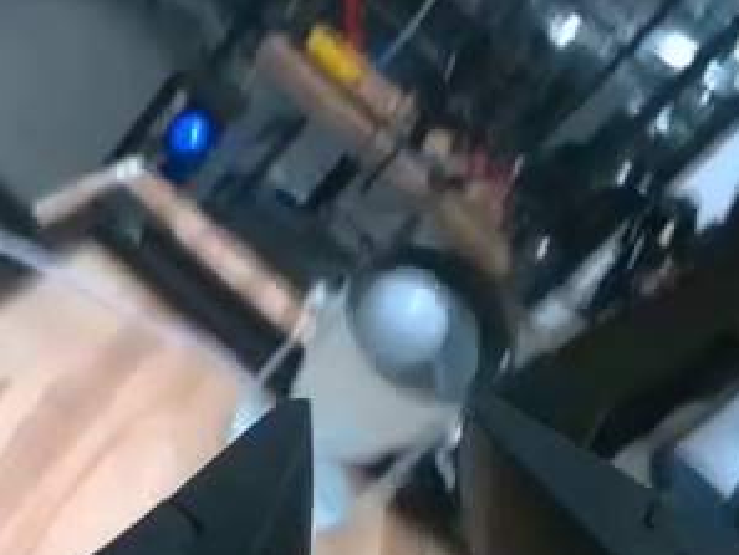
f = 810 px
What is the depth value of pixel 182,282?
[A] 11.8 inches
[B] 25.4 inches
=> [B] 25.4 inches
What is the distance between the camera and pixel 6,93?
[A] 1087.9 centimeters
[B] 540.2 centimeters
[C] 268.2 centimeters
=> [C] 268.2 centimeters
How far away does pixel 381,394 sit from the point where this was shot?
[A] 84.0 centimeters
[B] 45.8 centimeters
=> [B] 45.8 centimeters
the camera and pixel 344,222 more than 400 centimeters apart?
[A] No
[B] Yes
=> [A] No
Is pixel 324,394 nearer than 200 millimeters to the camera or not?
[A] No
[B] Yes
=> [A] No
